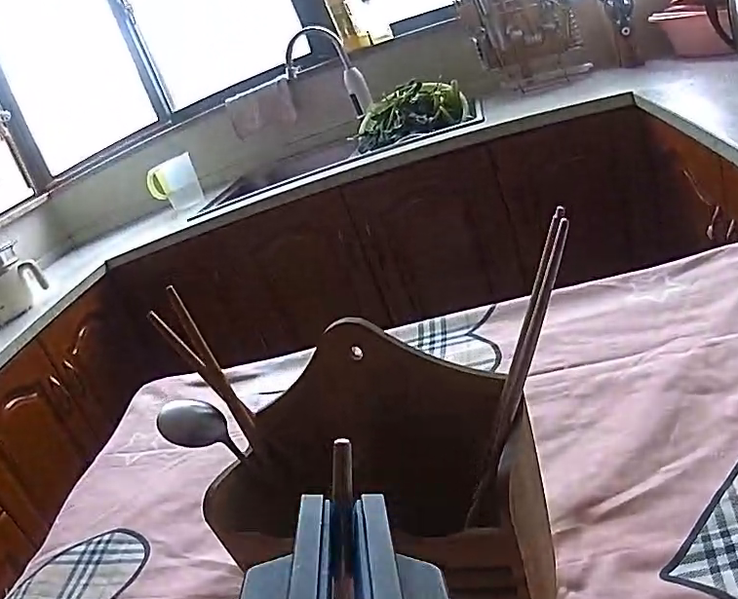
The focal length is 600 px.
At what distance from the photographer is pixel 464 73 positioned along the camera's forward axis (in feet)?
5.62

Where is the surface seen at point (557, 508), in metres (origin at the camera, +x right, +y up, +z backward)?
(0.122, -0.132, -0.355)

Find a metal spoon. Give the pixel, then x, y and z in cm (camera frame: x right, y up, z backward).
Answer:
(189, 423), at (-9.0, -6.1, -28.7)

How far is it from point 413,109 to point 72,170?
1499 mm

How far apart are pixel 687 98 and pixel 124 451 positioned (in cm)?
108.8

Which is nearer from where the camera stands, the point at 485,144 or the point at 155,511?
the point at 155,511

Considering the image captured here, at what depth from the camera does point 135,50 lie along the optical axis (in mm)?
2005

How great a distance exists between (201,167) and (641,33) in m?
1.47

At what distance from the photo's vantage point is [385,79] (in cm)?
176.1

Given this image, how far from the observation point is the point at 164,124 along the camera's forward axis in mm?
2110

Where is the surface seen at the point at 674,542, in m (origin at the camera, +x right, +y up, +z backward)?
(0.180, -0.136, -0.296)

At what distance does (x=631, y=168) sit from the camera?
1.24 metres

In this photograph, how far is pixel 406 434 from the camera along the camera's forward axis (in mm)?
278

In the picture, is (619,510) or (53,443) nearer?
(619,510)

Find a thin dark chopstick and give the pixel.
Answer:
(342, 467)

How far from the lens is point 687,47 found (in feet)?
4.55

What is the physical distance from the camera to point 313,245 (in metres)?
1.46

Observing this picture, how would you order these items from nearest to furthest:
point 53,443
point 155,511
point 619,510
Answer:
point 619,510 < point 155,511 < point 53,443

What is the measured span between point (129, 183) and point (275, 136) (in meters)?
0.61
